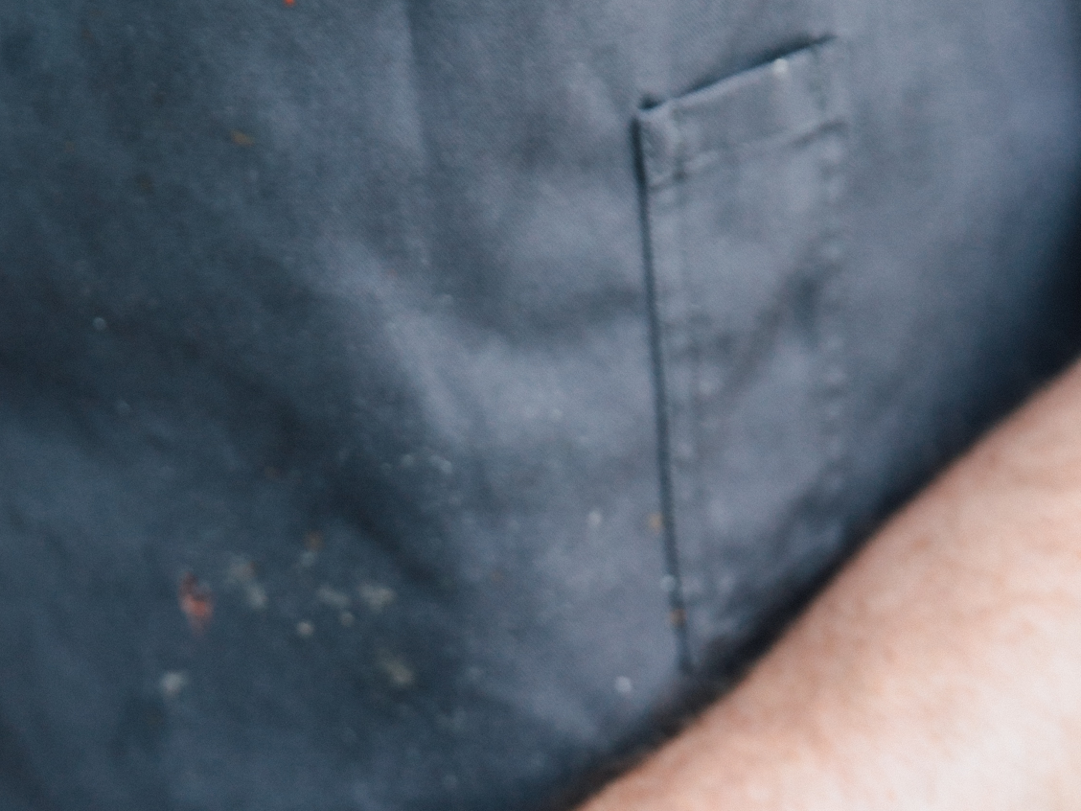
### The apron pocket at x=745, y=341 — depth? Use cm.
Roughly 89.5 cm from the viewpoint.

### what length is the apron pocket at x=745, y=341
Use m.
I'd put the apron pocket at x=745, y=341 at 0.155 m.

